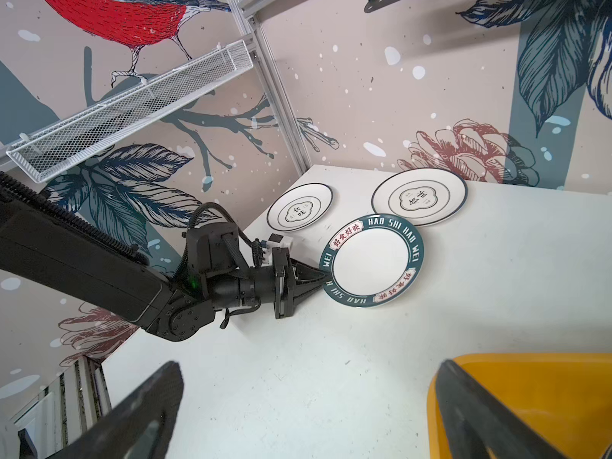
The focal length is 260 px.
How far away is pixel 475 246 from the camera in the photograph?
41.1cm

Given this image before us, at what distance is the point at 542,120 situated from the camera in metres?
0.41

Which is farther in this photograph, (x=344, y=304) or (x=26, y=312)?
(x=26, y=312)

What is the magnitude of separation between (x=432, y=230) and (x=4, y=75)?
0.76 m

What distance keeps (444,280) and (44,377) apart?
0.79 metres

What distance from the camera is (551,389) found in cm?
23.3

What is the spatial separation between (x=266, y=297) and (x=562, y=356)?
0.34 metres

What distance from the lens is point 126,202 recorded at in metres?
0.57

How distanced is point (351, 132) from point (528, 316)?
515mm

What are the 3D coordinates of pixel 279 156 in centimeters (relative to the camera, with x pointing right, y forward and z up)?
(-8.2, 81.7, 21.7)

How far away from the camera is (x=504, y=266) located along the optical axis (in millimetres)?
372

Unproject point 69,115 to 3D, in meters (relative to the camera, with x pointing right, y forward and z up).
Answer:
(-0.437, 0.478, 0.197)

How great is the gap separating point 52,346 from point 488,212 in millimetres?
883

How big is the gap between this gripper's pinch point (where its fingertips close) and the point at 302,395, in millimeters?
299

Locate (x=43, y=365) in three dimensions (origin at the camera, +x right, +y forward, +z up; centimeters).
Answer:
(-53.5, 53.2, -25.8)

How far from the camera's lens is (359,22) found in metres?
0.50

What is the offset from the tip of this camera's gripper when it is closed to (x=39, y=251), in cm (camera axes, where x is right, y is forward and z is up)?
(-23.3, 13.0, 3.2)

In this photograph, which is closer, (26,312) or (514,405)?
(514,405)

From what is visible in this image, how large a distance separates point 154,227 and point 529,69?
77.1 cm

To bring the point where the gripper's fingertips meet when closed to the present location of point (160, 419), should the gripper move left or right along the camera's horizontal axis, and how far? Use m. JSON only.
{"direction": "left", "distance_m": 0.049}

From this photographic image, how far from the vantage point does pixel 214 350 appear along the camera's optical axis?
0.45 m

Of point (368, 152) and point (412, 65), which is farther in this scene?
point (368, 152)

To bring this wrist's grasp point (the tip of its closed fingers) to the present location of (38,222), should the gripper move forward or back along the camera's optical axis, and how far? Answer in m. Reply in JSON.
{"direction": "forward", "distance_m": 0.123}

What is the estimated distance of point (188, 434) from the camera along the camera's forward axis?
368mm

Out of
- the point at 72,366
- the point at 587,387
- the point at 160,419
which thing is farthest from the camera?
the point at 72,366

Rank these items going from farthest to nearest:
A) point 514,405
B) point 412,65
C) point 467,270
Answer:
1. point 412,65
2. point 467,270
3. point 514,405

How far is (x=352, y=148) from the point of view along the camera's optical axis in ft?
2.31
